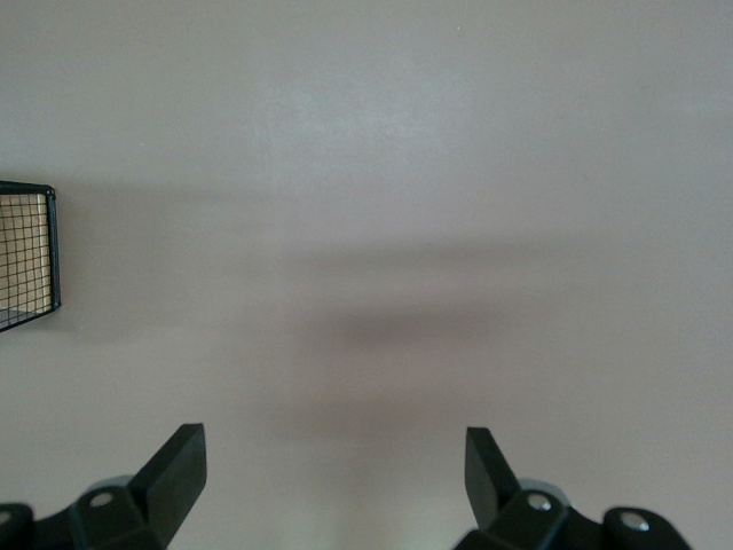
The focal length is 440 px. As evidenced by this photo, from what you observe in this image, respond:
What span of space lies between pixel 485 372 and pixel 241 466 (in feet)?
1.176

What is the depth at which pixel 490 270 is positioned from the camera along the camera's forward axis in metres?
0.545

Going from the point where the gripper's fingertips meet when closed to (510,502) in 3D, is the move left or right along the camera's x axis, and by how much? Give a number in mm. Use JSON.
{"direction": "right", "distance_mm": 46}

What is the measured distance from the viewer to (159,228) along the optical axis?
1.791 feet

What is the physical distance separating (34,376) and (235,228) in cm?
35.0

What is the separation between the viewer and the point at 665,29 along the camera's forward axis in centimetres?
48.3

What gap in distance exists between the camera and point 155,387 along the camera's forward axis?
0.591 meters

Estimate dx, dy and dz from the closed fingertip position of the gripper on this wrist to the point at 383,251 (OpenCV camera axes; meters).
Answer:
(0.028, -0.091, 0.380)

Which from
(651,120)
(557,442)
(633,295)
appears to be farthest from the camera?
(557,442)

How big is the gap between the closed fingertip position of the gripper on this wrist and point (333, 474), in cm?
49.7

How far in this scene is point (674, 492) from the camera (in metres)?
0.601

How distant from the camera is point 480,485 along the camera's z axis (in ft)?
0.429

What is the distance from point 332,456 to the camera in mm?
605

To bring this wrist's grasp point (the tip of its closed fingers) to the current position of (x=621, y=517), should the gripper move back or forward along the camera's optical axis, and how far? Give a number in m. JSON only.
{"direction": "back", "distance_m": 0.065}

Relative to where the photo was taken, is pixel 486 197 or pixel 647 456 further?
pixel 647 456

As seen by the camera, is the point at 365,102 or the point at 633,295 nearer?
the point at 365,102

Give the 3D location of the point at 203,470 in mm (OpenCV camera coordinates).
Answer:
(-58, 68, 155)

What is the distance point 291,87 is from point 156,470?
0.473 meters

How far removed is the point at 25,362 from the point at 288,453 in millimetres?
372

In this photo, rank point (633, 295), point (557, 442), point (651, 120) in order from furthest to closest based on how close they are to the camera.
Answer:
point (557, 442) → point (633, 295) → point (651, 120)

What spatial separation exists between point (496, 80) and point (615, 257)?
255 mm

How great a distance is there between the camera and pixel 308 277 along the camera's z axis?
1.814 ft

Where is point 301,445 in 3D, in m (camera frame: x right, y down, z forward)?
(-0.092, 0.229, 0.602)

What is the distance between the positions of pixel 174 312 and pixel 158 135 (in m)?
0.218

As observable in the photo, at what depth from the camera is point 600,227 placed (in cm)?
53.0

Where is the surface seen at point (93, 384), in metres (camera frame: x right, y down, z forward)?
(-0.372, 0.145, 0.593)

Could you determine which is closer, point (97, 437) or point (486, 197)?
point (486, 197)
